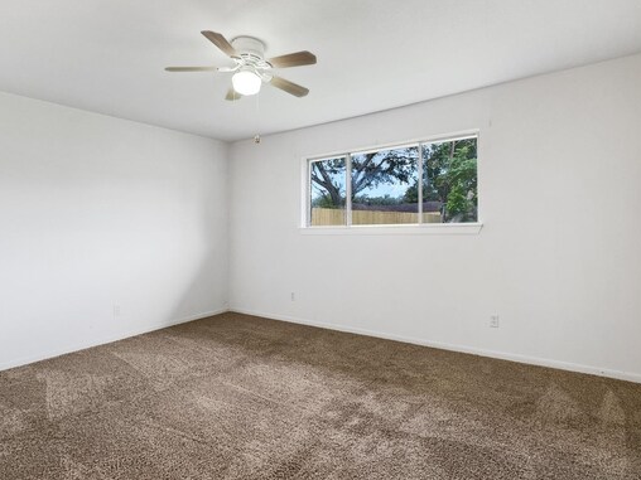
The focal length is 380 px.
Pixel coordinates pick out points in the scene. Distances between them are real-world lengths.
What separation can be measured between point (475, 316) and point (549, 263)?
804 mm

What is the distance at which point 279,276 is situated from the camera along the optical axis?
5090 mm

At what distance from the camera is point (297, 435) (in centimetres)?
215

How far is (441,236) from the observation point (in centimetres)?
373

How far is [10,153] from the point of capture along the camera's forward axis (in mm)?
3563

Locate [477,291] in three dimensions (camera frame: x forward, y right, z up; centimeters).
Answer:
(350, 149, -49)

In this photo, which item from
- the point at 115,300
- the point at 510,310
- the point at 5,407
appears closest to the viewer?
the point at 5,407

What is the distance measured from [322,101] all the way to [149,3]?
1866 mm

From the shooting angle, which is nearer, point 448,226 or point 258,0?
point 258,0

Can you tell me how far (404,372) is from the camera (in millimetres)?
3123

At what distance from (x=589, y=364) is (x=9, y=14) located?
4673 millimetres

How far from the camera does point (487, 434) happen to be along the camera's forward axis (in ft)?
6.96

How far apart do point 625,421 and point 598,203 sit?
1.61m

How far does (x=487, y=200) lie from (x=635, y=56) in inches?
56.9

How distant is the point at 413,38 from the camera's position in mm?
2565

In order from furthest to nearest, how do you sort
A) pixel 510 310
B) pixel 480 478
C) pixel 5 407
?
1. pixel 510 310
2. pixel 5 407
3. pixel 480 478

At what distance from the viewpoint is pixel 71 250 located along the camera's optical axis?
13.0ft

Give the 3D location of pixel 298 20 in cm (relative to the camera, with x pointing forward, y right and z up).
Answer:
(236, -13, 132)

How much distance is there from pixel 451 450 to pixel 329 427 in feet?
2.31

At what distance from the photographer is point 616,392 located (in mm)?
2600

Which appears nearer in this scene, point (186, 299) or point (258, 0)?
point (258, 0)

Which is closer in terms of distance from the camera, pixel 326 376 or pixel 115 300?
pixel 326 376

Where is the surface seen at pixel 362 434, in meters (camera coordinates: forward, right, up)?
(2.15, 0.25, -1.15)
